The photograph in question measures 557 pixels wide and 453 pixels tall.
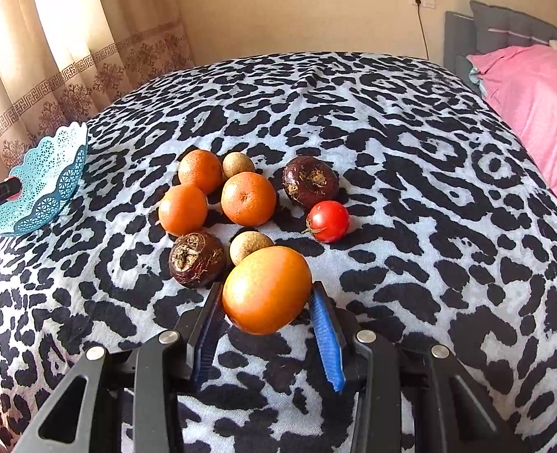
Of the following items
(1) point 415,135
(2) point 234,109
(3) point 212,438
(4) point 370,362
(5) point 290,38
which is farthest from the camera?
(5) point 290,38

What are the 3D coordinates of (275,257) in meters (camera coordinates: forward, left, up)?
(0.110, 0.001, -0.014)

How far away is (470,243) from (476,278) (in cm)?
2.8

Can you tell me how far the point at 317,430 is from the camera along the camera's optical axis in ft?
0.316

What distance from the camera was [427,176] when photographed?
0.193 metres

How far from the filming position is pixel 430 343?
0.386 ft

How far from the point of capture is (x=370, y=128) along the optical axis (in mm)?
243

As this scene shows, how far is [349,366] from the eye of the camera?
2.66 inches

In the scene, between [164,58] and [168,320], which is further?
[164,58]

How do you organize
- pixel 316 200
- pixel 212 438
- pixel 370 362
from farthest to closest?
1. pixel 316 200
2. pixel 212 438
3. pixel 370 362

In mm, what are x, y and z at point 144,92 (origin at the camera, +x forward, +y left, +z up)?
(443, 290, 294)

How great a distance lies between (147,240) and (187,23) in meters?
1.742

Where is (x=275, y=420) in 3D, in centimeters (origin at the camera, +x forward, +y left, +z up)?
(10.2, 0.0, -10.0)

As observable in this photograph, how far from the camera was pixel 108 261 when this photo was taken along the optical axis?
188mm

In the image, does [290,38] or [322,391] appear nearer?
[322,391]

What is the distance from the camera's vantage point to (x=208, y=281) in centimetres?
15.7

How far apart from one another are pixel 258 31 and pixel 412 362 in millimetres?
1738

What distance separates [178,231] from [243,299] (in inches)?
3.98

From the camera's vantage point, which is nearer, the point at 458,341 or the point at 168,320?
the point at 458,341

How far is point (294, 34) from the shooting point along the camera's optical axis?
1241 millimetres

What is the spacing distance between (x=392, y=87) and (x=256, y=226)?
29.3 cm

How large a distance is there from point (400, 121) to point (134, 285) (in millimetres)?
305

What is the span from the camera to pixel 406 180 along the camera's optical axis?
194 mm
